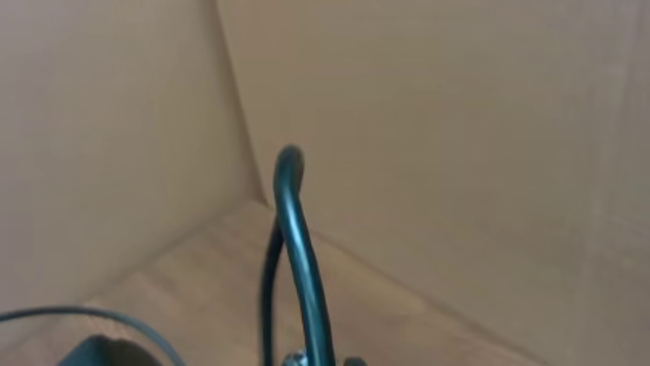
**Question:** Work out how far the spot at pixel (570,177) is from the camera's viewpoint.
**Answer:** The depth of the spot at pixel (570,177) is 53.3 centimetres.

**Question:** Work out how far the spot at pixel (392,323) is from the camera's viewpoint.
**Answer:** The depth of the spot at pixel (392,323) is 80.9 centimetres.

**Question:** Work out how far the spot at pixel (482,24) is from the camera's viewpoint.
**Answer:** The depth of the spot at pixel (482,24) is 52.6 centimetres.

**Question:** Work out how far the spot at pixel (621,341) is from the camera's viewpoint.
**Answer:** The depth of the spot at pixel (621,341) is 58.3 centimetres.

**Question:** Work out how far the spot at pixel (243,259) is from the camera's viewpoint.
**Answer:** The depth of the spot at pixel (243,259) is 100.9 centimetres.

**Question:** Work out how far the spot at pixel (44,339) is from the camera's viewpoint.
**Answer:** The depth of the spot at pixel (44,339) is 92.8 centimetres.

